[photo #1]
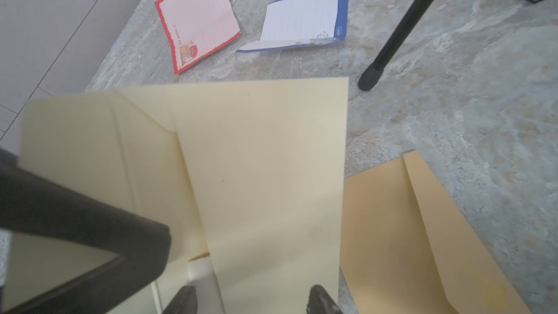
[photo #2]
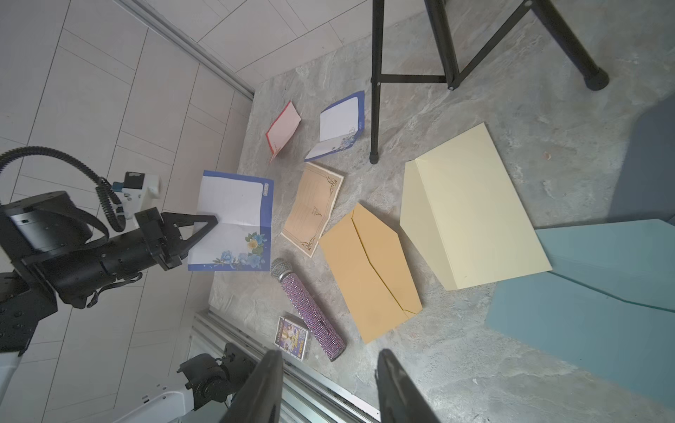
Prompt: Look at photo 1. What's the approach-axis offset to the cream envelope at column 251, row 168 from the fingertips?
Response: 1.9 cm from the fingertips.

